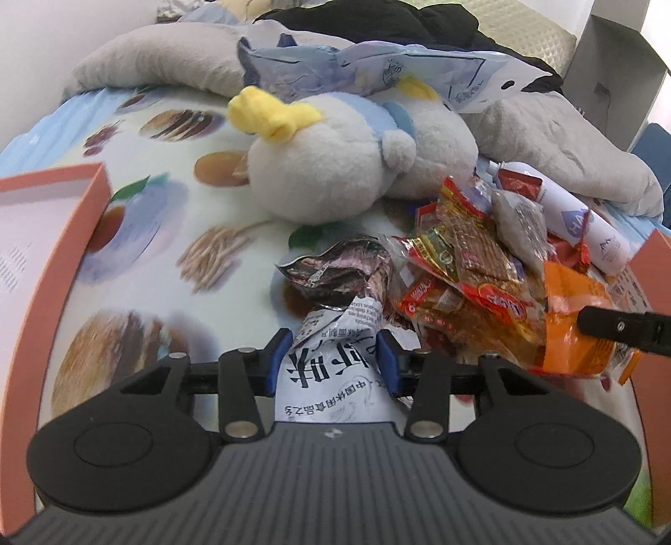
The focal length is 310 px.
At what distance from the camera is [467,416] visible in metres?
0.163

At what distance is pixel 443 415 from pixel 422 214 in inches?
7.48

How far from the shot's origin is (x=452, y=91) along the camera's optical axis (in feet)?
0.869

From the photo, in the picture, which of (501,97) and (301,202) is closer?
(301,202)

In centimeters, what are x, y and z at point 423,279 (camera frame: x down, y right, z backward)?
(1.1, 5.6, -19.4)

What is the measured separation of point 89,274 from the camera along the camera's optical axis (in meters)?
0.171

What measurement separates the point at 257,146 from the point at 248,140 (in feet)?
0.458

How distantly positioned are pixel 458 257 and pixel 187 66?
42.4 centimetres

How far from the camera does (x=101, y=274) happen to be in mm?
174

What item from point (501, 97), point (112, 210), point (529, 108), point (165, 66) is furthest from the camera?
point (529, 108)

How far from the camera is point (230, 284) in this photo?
0.196 m

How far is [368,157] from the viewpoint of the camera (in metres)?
0.191

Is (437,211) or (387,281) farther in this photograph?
(437,211)

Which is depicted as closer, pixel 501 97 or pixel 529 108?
pixel 501 97

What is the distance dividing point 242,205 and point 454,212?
0.170 m

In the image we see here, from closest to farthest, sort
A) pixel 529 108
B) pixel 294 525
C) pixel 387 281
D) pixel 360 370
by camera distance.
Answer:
pixel 294 525 → pixel 360 370 → pixel 387 281 → pixel 529 108

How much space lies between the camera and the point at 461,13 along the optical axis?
0.542m

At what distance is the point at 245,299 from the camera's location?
192 mm

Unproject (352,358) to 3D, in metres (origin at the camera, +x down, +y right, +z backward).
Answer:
(0.043, 0.008, -0.138)

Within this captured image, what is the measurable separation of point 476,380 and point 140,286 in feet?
0.643

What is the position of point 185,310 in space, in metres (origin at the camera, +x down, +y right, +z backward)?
(0.030, -0.092, -0.176)

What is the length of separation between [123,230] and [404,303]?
213 millimetres

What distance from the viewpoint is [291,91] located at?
23.5 centimetres
